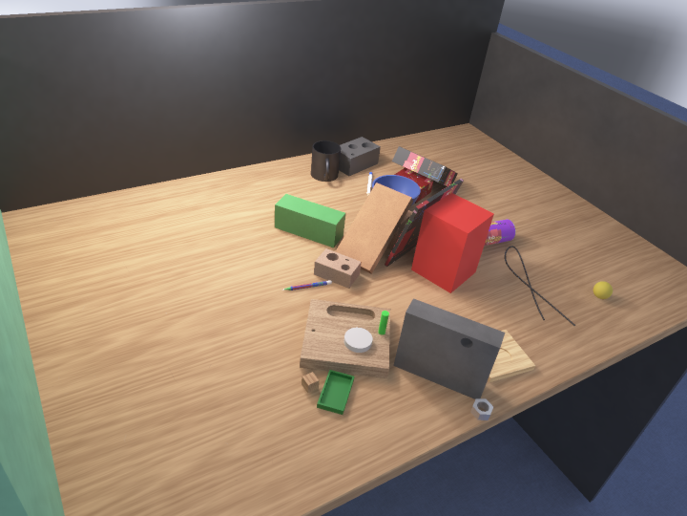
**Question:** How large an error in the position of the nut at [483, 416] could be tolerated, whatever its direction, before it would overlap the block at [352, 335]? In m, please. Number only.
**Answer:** 0.156

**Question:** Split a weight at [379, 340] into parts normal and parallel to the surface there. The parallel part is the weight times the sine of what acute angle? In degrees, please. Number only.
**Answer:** 0

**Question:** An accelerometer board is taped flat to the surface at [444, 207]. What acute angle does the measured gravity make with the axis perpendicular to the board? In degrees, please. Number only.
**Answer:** 0

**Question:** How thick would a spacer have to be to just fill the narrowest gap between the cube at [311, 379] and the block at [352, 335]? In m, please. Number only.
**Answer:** 0.024

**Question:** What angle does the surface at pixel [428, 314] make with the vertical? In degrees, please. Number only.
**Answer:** 89

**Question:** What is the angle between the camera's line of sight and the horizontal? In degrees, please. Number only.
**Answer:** 39

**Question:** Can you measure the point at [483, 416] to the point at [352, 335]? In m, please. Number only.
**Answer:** 0.268

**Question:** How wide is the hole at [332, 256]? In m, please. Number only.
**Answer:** 0.027

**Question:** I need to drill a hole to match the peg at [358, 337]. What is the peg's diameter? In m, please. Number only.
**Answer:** 0.052

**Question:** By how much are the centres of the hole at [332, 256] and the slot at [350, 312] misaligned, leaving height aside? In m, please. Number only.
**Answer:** 0.162

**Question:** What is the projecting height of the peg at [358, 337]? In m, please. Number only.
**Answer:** 0.012

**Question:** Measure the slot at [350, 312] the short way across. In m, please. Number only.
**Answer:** 0.032

